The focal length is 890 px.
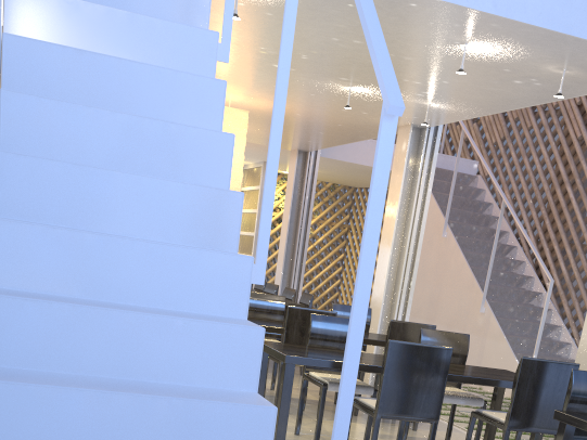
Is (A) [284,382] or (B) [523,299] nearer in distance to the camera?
(A) [284,382]

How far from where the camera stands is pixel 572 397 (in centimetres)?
234

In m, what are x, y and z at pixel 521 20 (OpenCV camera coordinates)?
(0.59, -0.47, 2.65)

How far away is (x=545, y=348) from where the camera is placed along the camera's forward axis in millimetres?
5439

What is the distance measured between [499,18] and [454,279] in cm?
337

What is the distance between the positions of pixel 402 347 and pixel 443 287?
11.8 ft

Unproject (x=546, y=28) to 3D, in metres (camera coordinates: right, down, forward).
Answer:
(0.66, -0.46, 2.67)

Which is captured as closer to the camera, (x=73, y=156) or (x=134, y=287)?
(x=134, y=287)

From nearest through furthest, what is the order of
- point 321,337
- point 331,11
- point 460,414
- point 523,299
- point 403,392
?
point 403,392, point 331,11, point 321,337, point 460,414, point 523,299

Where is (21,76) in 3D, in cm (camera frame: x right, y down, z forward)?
(-44, -21, 166)

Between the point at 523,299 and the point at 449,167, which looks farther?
the point at 449,167

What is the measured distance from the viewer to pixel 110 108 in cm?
169

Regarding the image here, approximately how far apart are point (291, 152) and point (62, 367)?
5.29 m

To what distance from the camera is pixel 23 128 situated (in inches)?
60.9

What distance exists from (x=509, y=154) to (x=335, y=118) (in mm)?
2262

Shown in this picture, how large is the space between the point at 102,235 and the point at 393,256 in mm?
3363

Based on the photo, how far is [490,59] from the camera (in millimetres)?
3096

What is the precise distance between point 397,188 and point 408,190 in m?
0.08

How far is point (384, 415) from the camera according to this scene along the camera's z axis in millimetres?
2442

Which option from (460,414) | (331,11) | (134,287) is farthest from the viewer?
(460,414)

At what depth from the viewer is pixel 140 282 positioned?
137 centimetres

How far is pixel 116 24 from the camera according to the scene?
1811 millimetres

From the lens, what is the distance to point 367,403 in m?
2.56
